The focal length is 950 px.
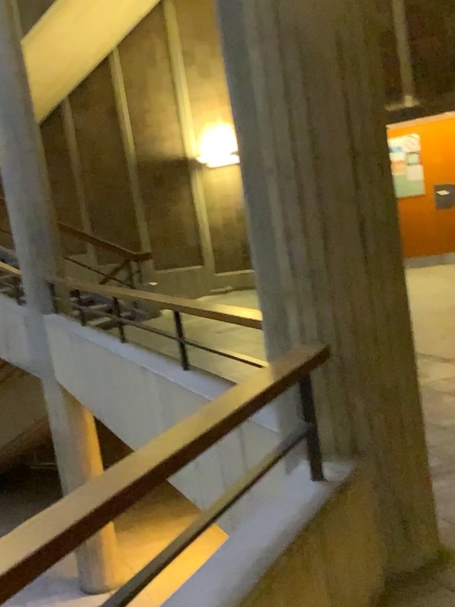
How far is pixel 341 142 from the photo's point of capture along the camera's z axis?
328 centimetres

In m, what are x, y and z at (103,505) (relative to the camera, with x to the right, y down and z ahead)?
(-0.25, 0.41, 1.90)

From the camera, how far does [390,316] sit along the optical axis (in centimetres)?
339

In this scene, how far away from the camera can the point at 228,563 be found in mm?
2563

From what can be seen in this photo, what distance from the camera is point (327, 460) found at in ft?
10.9

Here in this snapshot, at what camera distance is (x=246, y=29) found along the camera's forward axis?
3266 mm

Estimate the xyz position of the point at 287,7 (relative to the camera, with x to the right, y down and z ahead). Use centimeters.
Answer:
(19, -97, 321)

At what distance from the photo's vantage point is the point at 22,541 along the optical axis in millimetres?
1655

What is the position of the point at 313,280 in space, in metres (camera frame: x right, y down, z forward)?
(0.30, -0.08, 3.32)

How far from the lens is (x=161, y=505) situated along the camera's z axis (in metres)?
2.29

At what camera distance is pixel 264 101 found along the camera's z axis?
329 cm

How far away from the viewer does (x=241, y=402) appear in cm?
255
